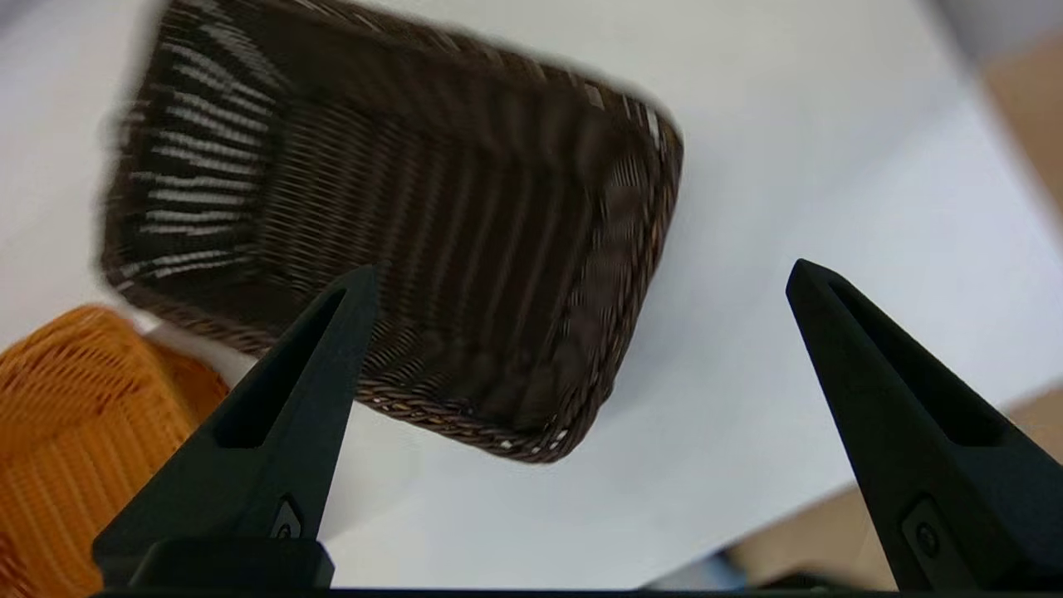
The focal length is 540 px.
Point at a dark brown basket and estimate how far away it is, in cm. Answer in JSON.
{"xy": [399, 241], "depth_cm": 40.1}
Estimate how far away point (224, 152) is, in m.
0.382
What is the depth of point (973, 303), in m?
0.376
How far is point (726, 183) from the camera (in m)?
0.390
